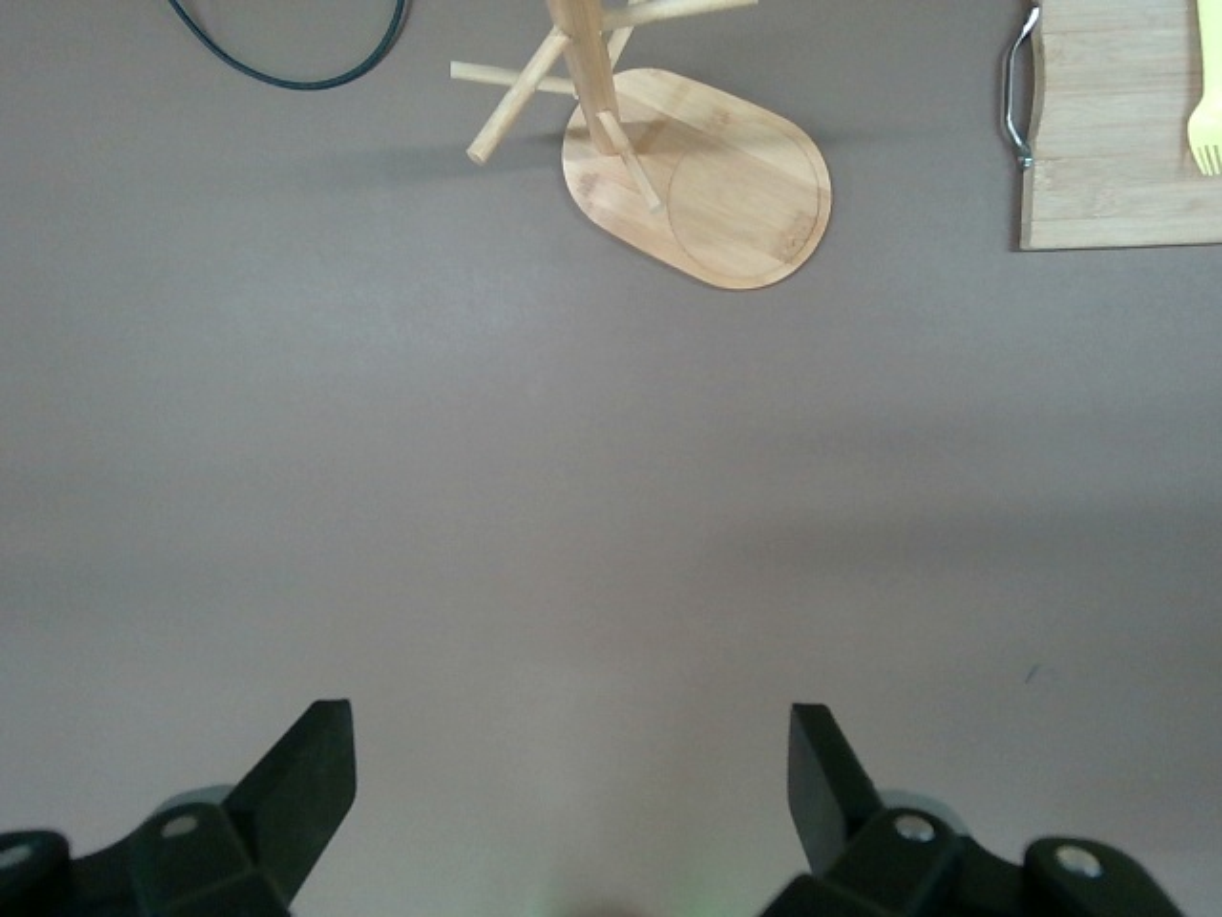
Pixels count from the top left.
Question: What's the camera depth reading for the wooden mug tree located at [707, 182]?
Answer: 0.580 meters

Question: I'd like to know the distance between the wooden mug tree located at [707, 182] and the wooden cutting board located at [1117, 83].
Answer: 0.311 meters

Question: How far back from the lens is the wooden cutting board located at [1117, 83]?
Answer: 0.548 meters

